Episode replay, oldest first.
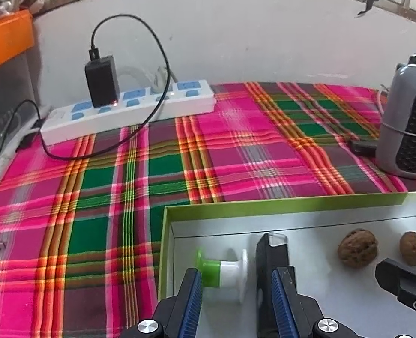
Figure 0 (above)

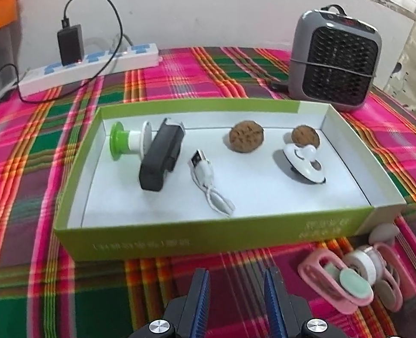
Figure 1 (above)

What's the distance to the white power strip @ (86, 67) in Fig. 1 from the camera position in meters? The white power strip @ (86, 67) in Fig. 1 is at a depth of 0.382 m.
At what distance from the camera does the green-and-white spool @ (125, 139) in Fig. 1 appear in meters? The range from the camera to the green-and-white spool @ (125, 139) in Fig. 1 is 0.214 m.
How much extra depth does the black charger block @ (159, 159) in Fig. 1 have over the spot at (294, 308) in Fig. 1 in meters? How much farther the black charger block @ (159, 159) in Fig. 1 is than the spot at (294, 308) in Fig. 1 from the camera: 0.110 m.
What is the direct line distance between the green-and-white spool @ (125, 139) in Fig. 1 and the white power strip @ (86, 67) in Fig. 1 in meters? The real-world distance between the green-and-white spool @ (125, 139) in Fig. 1 and the white power strip @ (86, 67) in Fig. 1 is approximately 0.259 m.
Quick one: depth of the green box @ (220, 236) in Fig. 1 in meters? The estimated depth of the green box @ (220, 236) in Fig. 1 from the camera is 0.148 m.
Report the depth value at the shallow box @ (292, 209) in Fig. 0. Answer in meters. The camera depth at the shallow box @ (292, 209) in Fig. 0 is 0.185 m.
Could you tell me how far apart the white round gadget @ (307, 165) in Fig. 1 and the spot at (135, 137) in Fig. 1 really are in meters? A straight line from the white round gadget @ (307, 165) in Fig. 1 to the spot at (135, 137) in Fig. 1 would be 0.142 m long.
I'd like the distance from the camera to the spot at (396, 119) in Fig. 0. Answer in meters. The camera is separated from the spot at (396, 119) in Fig. 0 by 0.216 m.
